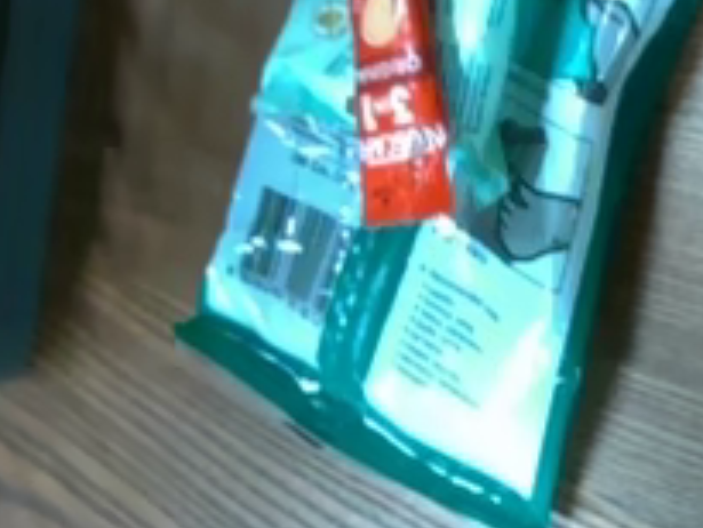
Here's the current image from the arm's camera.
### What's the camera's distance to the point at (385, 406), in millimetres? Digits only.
321

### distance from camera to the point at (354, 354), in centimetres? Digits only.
32.7

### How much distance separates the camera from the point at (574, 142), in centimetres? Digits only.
26.5

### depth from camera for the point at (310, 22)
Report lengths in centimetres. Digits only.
31.0

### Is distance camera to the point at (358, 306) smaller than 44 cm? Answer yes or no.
Yes

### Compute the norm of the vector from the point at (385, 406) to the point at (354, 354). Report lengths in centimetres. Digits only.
1.8

